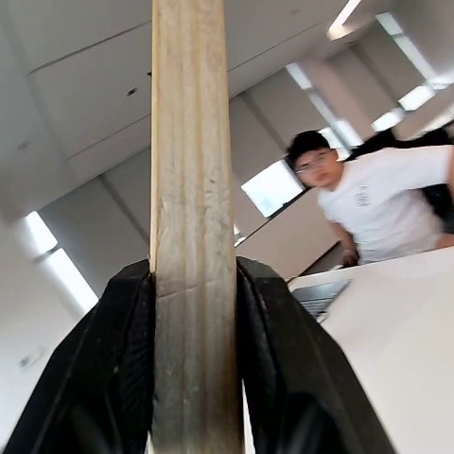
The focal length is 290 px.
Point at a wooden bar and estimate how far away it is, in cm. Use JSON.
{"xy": [197, 392], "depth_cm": 7.3}
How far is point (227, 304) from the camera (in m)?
0.077
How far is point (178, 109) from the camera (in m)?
0.091
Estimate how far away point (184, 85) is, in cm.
9.3
